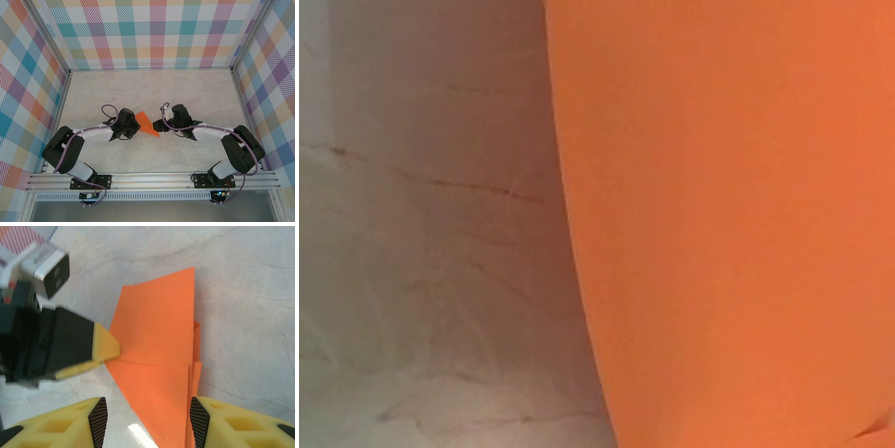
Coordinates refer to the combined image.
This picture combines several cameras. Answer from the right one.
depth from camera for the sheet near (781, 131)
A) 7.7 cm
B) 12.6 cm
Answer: B
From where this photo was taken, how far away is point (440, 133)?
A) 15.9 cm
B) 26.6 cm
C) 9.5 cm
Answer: C
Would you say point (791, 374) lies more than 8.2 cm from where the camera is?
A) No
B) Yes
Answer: B
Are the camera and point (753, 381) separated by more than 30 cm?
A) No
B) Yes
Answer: A
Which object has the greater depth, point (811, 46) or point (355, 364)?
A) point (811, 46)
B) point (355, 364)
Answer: A
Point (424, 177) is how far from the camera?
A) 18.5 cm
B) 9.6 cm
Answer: B
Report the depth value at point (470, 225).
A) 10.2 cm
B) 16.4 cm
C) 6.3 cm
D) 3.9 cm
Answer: A
